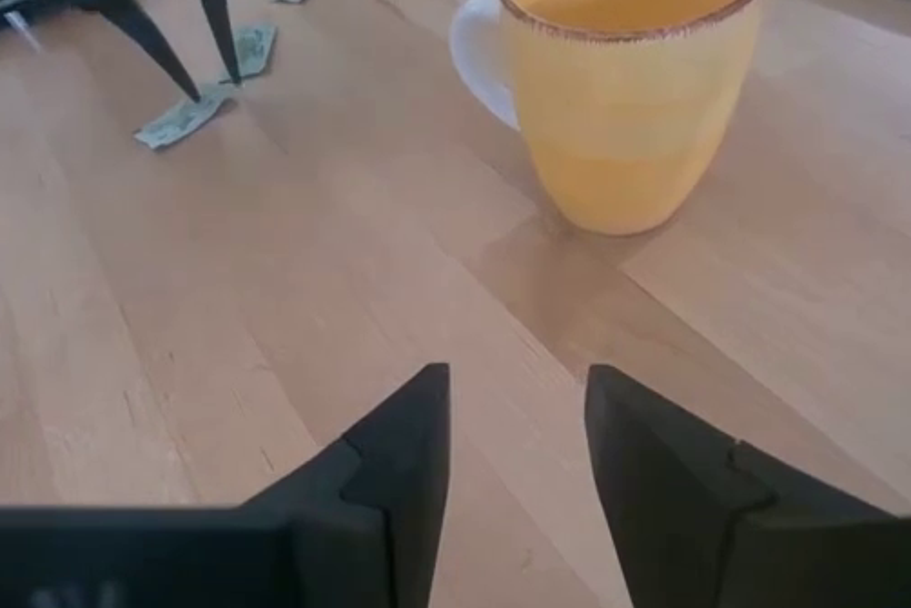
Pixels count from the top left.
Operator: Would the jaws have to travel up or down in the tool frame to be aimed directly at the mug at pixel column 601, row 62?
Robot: up
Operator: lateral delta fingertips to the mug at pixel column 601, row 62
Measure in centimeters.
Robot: right: 3.0cm
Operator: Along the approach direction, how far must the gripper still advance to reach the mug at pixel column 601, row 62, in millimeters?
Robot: 96mm
